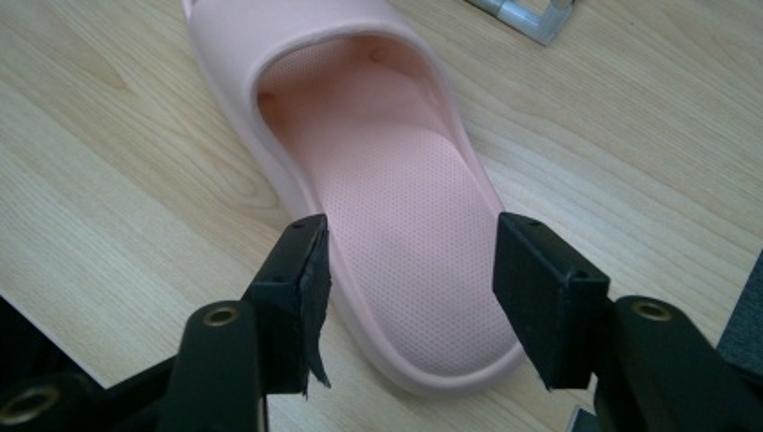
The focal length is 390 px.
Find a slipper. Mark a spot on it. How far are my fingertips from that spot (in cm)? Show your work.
Where the fingertips would meet: pixel (411, 238), depth ≈ 11.2 cm
Slipper: pixel (324, 74), depth ≈ 21.1 cm
Forward = object depth − fingertip depth = 21.1 − 11.2 = 9.9 cm
Right of the fingertips ≈ -3.9 cm
Down from the fingertips ≈ -8.3 cm
Total distance = √(forward² + right² + down²) = √(9.9² + (-3.9)² + (-8.3)²) = 13.5 cm
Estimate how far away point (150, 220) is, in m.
0.21
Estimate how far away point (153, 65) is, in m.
0.23
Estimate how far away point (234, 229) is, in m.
0.20
